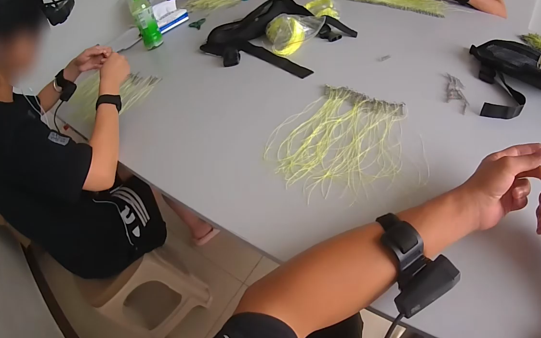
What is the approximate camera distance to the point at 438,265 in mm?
243

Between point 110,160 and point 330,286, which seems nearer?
point 330,286

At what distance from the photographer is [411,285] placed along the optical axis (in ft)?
0.805

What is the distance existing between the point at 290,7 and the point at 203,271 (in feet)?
3.312

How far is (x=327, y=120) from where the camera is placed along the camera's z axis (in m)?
0.481

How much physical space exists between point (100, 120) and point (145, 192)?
0.338 metres

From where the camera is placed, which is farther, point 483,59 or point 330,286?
point 483,59

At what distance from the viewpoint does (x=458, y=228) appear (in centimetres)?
26.9

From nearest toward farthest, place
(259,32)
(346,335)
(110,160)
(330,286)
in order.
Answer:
1. (330,286)
2. (346,335)
3. (110,160)
4. (259,32)

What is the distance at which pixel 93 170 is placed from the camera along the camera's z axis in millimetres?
474

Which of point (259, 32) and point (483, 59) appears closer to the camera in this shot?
point (483, 59)

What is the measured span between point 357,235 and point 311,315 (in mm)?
90

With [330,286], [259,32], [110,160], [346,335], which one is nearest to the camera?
[330,286]

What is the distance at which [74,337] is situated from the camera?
1156mm

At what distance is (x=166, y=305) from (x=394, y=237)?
1058mm

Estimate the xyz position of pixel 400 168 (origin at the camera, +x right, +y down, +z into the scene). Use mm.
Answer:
(184, -3, 395)

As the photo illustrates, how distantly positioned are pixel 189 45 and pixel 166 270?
0.728 m

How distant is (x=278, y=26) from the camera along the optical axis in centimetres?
66.7

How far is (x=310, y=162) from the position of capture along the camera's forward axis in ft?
1.408

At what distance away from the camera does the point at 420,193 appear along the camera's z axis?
14.31 inches

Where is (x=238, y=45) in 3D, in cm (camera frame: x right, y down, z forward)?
(-8.9, -31.5, 70.9)

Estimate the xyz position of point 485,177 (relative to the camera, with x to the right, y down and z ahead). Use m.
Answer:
(0.237, 0.002, 0.267)

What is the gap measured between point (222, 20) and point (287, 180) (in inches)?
28.93
